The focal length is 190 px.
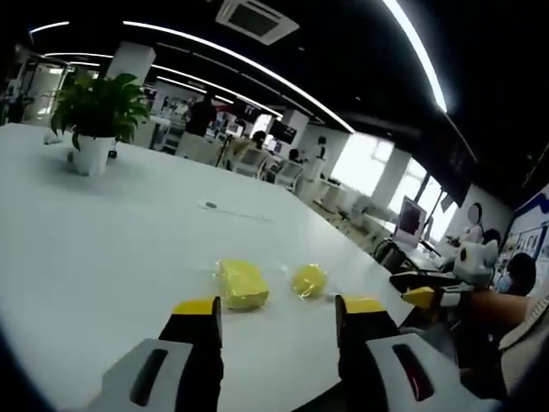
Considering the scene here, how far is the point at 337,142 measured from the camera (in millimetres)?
5913

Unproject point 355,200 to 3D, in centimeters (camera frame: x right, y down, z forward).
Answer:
(215.4, -14.8, 482.2)

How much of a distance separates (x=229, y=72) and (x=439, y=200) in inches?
236.17

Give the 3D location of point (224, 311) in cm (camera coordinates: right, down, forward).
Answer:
(-8.5, 17.4, 28.1)

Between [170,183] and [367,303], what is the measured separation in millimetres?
732

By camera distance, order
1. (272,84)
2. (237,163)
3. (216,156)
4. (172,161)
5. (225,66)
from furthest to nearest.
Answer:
(272,84) > (225,66) > (216,156) > (237,163) > (172,161)

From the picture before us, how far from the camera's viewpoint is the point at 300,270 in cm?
42.6

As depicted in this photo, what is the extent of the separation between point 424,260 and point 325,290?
0.79 metres

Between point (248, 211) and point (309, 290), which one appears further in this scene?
point (248, 211)

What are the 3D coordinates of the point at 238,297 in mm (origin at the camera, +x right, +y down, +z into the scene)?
(-59, 148, 287)

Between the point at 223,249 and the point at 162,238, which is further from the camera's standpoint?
the point at 223,249

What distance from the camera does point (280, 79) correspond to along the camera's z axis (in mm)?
3791

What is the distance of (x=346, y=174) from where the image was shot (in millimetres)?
5473

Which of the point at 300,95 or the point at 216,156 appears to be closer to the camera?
the point at 216,156

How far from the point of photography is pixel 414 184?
398.5 centimetres

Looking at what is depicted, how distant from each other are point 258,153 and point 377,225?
76.34 inches

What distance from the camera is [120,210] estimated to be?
36.3 cm

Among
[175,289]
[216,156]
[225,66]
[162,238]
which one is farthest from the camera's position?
[225,66]

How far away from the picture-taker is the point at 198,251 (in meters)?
0.39

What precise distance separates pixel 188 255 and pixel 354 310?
1.194 feet

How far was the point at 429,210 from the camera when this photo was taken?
3.57 meters

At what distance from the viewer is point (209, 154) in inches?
122.33

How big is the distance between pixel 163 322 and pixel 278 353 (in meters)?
0.18
